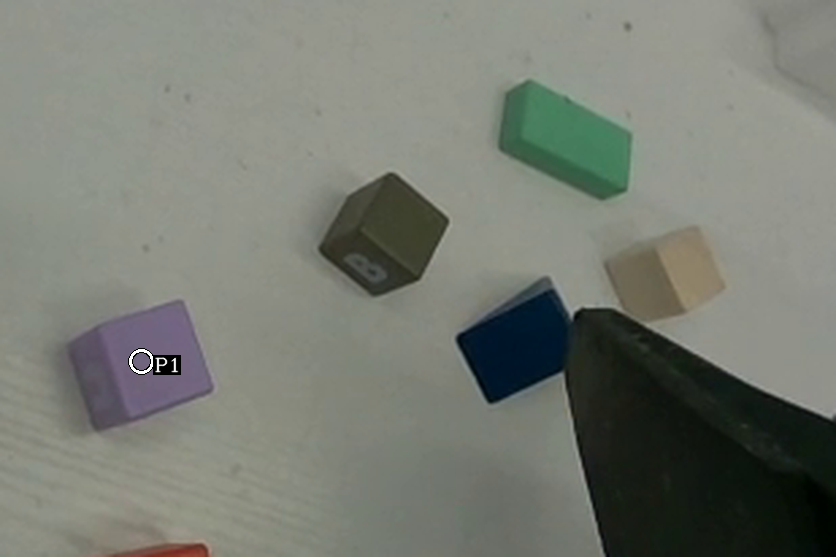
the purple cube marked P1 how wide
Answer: 4 centimeters.
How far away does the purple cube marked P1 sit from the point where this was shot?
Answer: 31 centimeters.
